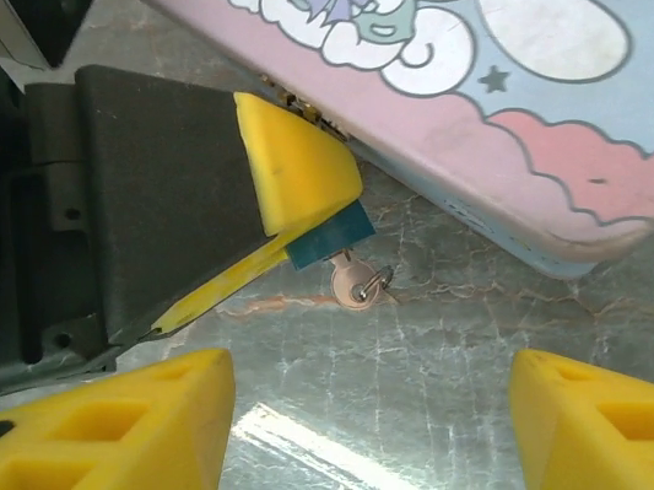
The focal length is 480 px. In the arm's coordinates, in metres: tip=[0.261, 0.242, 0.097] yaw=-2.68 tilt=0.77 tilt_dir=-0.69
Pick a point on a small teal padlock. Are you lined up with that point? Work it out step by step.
Small teal padlock: pixel (329, 236)
Where the gripper would land if lowered straight down: (459, 342)
Error right in the picture ≈ -0.021 m
Error up in the picture ≈ 0.030 m
Picture right, in the arm's axes = (cos(yaw), sin(yaw)) = (cos(-2.68), sin(-2.68)) = (-0.895, -0.445)
Picture up, in the arm's axes = (-sin(yaw), cos(yaw)) = (0.445, -0.895)
Move = error right × picture right + error up × picture up = -0.021 × (-0.895, -0.445) + 0.030 × (0.445, -0.895) = (0.032, -0.018) m
New position = tip + move = (0.261, 0.242) + (0.032, -0.018) = (0.293, 0.224) m
Distance to move = √(0.032² + (-0.018)²) = 0.037 m
Lined up (within 0.02 m)? 0.037 ≥ 0.02, so no
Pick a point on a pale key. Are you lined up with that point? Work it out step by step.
Pale key: pixel (355, 279)
Where the gripper would land if lowered straight down: (459, 342)
Error right in the picture ≈ -0.018 m
Error up in the picture ≈ 0.020 m
Picture right, in the arm's axes = (cos(yaw), sin(yaw)) = (cos(-2.68), sin(-2.68)) = (-0.895, -0.445)
Picture up, in the arm's axes = (-sin(yaw), cos(yaw)) = (0.445, -0.895)
Move = error right × picture right + error up × picture up = -0.018 × (-0.895, -0.445) + 0.020 × (0.445, -0.895) = (0.025, -0.010) m
New position = tip + move = (0.261, 0.242) + (0.025, -0.010) = (0.286, 0.232) m
Distance to move = √(0.025² + (-0.010)²) = 0.027 m
Lined up (within 0.02 m)? 0.027 ≥ 0.02, so no
